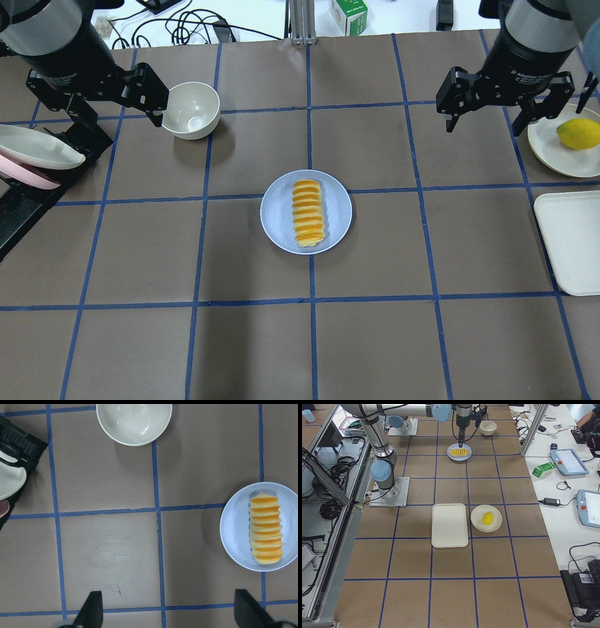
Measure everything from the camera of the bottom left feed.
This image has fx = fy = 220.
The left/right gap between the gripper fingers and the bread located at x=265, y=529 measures 23.0cm right.
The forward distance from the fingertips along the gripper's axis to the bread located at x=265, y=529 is 30.1cm.
